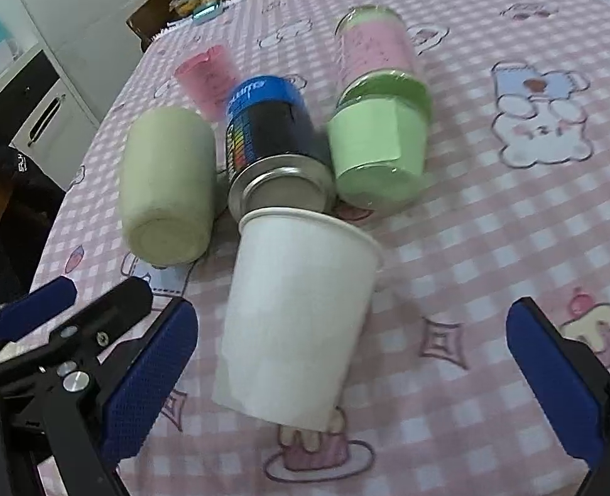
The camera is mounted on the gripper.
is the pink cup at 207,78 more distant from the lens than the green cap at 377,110 yes
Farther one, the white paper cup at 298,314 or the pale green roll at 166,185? the pale green roll
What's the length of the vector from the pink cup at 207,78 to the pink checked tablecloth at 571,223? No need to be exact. roughly 0.33 m
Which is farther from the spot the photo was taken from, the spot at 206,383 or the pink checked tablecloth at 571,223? the spot at 206,383
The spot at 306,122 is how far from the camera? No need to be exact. roughly 0.24 m
